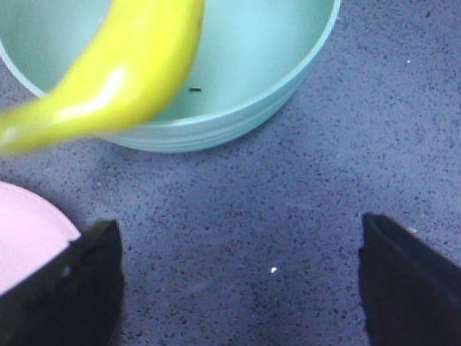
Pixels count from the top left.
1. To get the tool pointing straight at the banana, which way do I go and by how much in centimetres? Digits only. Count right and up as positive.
[-3.7, 3.0]
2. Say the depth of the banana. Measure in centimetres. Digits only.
18.3
